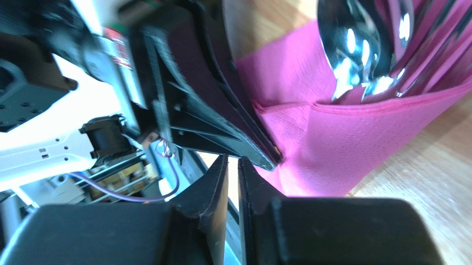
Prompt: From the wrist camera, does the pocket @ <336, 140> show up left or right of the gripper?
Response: Confirmed: right.

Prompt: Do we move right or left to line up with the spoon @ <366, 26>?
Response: Going by the photo, right.

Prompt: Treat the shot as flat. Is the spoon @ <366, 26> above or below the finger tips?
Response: The spoon @ <366, 26> appears above the finger tips in the shot.

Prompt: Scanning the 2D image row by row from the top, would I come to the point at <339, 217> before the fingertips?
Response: No.

